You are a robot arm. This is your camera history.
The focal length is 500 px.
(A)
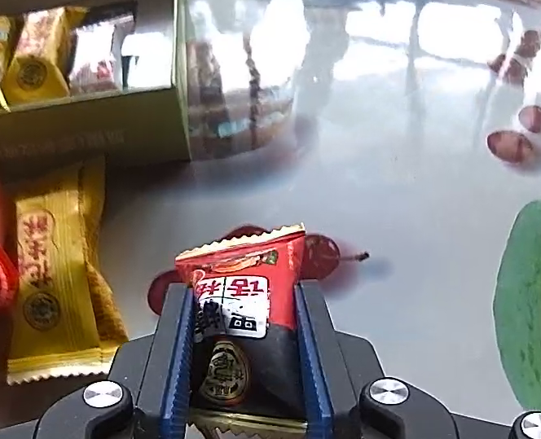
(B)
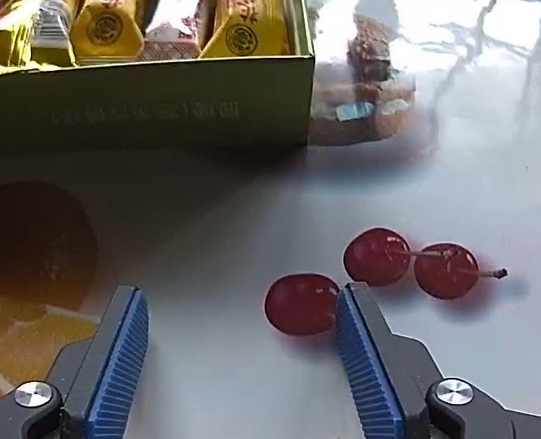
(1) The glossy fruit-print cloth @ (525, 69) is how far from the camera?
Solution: Roughly 18.9 cm from the viewpoint.
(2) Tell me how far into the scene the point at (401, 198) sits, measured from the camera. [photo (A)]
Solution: Its depth is about 17.5 cm.
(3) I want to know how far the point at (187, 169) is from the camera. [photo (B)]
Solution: 15.8 cm or so.
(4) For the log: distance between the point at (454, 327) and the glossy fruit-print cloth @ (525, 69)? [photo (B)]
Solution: They're about 12.5 cm apart.
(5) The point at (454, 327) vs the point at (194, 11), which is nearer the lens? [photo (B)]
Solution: The point at (454, 327) sits closer.
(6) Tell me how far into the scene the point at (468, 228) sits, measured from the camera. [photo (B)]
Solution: 14.7 cm from the camera.
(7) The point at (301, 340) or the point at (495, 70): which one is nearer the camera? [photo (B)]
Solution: Going with the point at (301, 340).
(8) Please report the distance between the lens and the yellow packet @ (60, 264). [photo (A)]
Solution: Close to 14.0 cm.
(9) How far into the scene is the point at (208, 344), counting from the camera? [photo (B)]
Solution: 12.8 cm.
